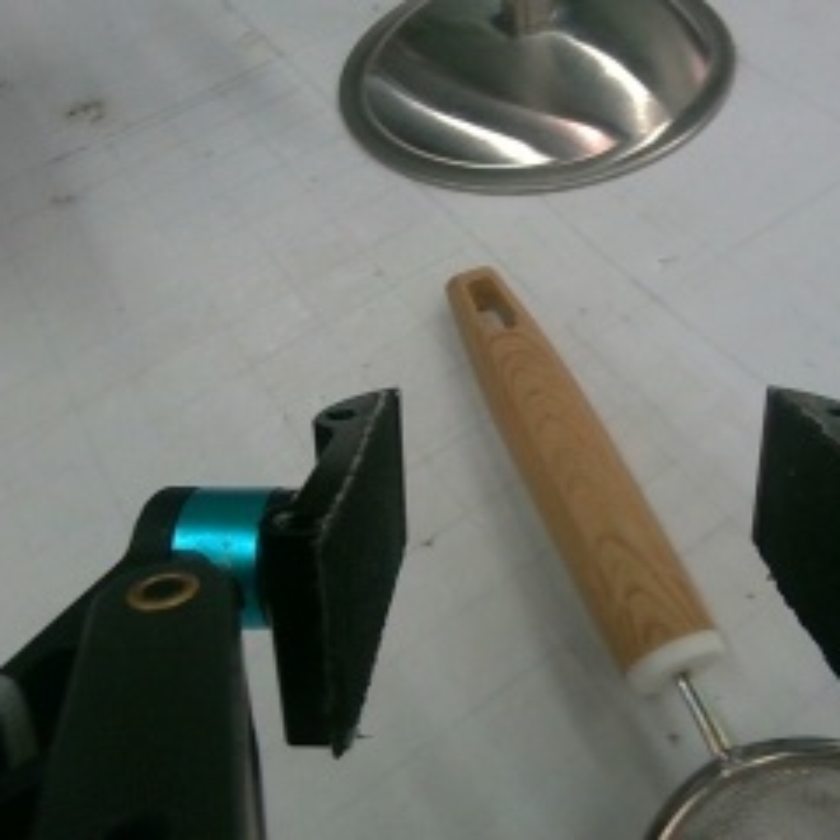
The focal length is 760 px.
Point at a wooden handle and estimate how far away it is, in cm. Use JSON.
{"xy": [635, 586], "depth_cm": 14.4}
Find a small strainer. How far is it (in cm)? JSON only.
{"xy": [810, 789], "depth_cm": 13.7}
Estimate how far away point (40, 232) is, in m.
0.27
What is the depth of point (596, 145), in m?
0.25
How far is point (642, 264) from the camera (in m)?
0.23
